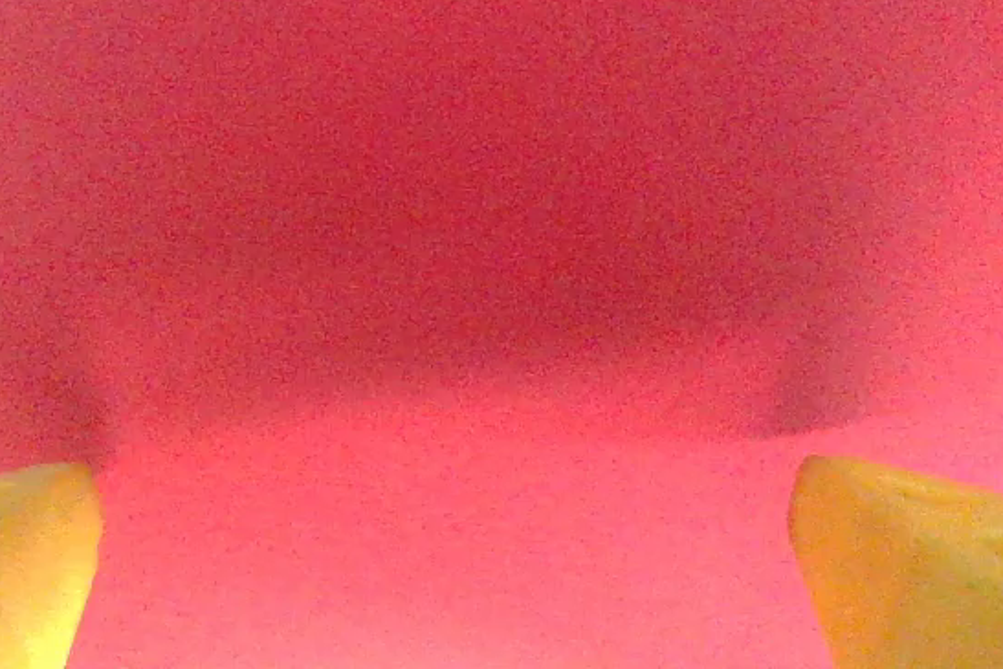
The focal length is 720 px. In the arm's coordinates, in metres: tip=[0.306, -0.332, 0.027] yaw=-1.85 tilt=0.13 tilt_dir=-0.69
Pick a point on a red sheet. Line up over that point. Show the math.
Red sheet: pixel (422, 158)
Spot straight below the gripper: (438, 462)
Error right in the picture ≈ -0.002 m
Error up in the picture ≈ 0.044 m
Picture right, in the arm's axes = (cos(yaw), sin(yaw)) = (cos(-1.85), sin(-1.85)) = (-0.276, -0.961)
Picture up, in the arm's axes = (-sin(yaw), cos(yaw)) = (0.961, -0.276)
Move = error right · picture right + error up · picture up = -0.002 · (-0.276, -0.961) + 0.044 · (0.961, -0.276) = (0.043, -0.010) m
New position = tip + move = (0.306, -0.332) + (0.043, -0.010) = (0.349, -0.342) m
Length of the move = √(0.043² + (-0.010)²) = 0.044 m
Lined up before the move (within 0.02 m)? 0.044 ≥ 0.02, so no
